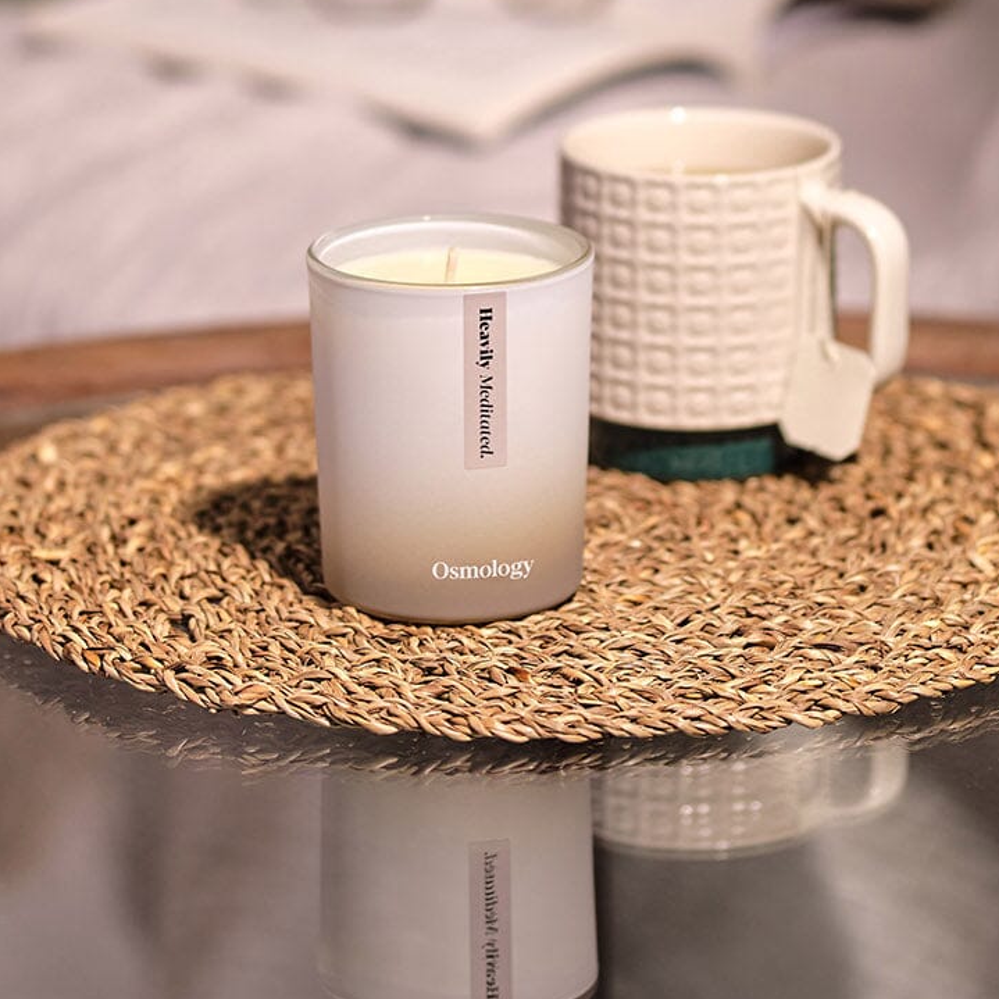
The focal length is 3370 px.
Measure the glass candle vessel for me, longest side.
0.094m.
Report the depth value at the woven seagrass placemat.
0.803m.
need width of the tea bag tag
0.030m.
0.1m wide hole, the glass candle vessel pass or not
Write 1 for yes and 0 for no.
1
